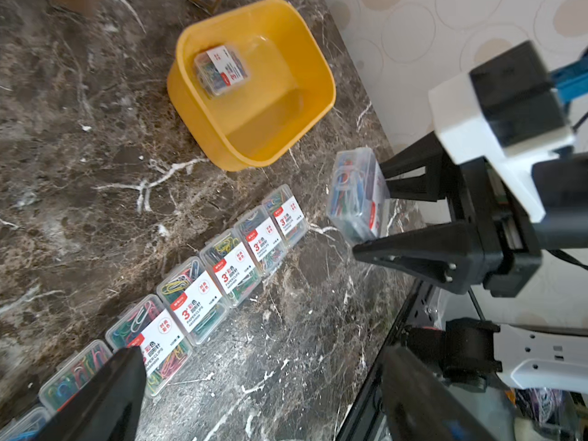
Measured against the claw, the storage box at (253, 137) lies left.
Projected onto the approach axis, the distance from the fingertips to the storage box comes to fourteen inches.
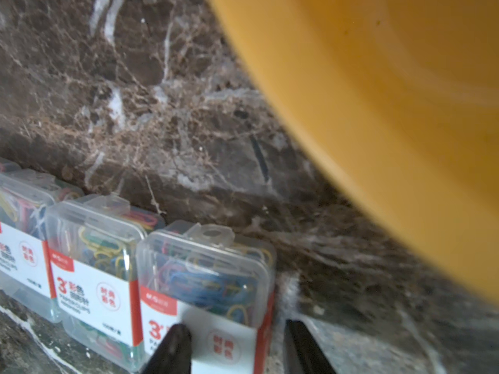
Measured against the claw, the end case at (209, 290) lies left.
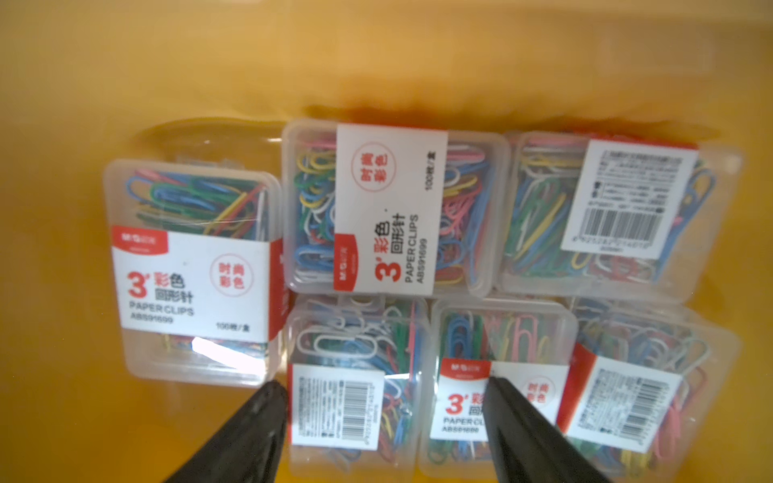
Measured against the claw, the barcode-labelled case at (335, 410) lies left.
